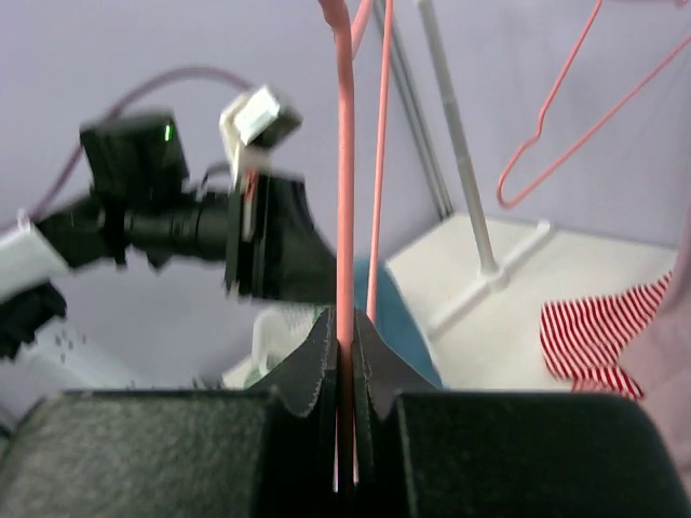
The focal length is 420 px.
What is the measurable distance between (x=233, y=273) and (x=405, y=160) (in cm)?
81.1

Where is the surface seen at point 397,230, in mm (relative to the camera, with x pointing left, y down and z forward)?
(-123, -85, 1084)

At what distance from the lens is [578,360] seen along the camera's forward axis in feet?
1.878

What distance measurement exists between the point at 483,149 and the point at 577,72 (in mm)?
271

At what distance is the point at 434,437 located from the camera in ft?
0.104

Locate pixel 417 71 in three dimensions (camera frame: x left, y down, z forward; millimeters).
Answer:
(-152, -432, 947)

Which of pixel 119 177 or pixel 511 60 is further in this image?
pixel 511 60

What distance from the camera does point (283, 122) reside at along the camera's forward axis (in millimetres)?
323

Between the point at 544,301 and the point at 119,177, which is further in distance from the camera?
the point at 544,301

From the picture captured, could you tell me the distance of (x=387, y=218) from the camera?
41.68 inches

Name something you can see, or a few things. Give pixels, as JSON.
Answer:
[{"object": "hanger wire", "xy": [346, 161]}]

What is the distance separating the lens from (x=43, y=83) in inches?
25.80

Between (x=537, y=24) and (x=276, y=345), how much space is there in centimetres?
70.6

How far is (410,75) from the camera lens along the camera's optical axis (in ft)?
3.164

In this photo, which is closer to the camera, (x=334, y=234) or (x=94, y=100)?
(x=94, y=100)

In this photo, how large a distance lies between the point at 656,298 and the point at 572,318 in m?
0.111

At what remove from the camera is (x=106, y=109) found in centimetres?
70.7

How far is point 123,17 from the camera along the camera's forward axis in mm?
687
